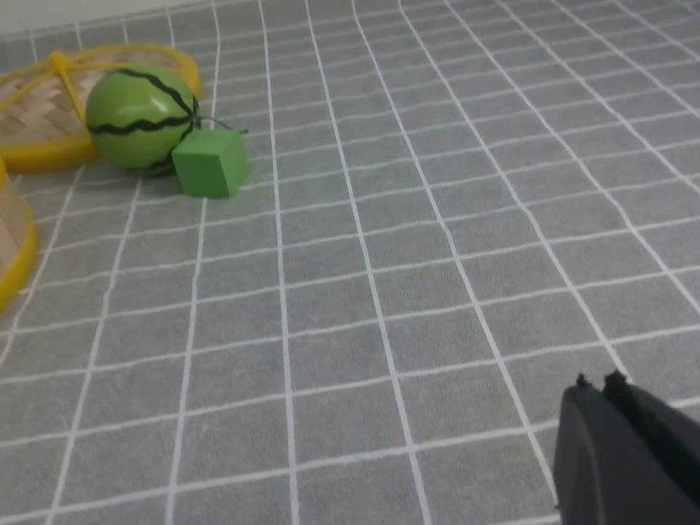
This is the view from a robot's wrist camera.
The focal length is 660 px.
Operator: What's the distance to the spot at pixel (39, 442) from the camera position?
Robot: Around 29.5 cm.
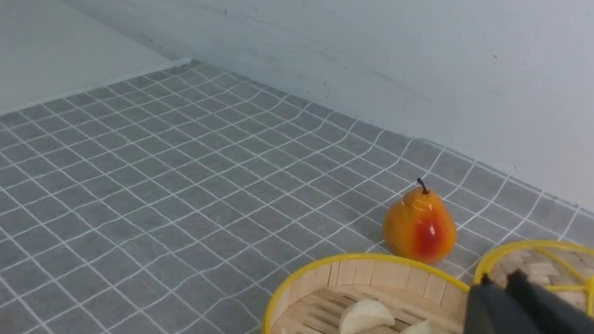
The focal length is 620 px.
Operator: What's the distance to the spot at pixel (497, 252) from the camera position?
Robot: Around 72.4 cm.
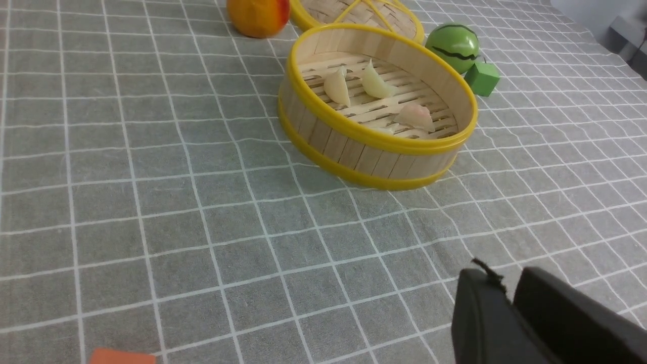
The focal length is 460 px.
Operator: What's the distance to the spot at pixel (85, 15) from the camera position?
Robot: Around 53.0 cm.
